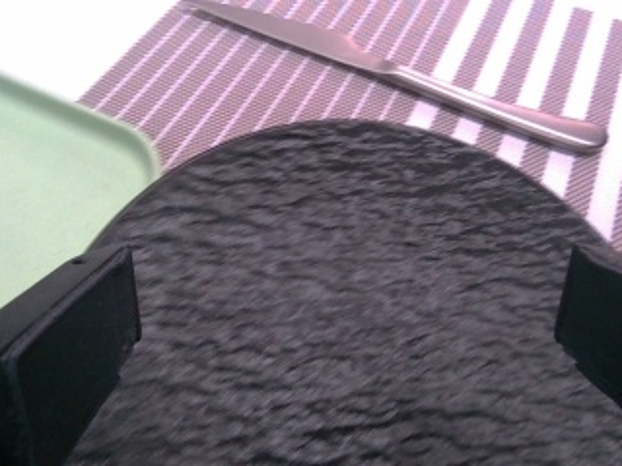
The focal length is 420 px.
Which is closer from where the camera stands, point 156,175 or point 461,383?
point 461,383

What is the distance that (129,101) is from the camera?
208mm

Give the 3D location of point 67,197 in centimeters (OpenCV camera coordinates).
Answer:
(-10.7, -1.6, 18.3)

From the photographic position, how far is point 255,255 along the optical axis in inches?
6.17

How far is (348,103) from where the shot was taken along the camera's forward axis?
0.693 ft

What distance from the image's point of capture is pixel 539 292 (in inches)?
5.95

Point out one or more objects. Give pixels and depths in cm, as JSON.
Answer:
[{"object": "dark round plate", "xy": [352, 292], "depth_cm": 15.4}, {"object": "silver knife", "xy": [399, 74], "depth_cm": 21.5}]

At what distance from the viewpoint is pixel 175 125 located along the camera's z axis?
20.3cm

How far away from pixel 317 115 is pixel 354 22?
7.2 cm

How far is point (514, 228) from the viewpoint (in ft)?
0.530

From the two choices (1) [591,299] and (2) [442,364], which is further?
(2) [442,364]

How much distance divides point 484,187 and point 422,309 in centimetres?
5.6

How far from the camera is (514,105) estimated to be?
208 mm

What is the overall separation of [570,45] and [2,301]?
306 mm

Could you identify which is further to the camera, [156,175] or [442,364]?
[156,175]

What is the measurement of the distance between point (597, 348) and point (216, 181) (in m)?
0.131

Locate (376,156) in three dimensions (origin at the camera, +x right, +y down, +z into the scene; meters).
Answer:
(0.027, -0.031, 0.173)

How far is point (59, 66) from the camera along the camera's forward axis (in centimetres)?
21.7
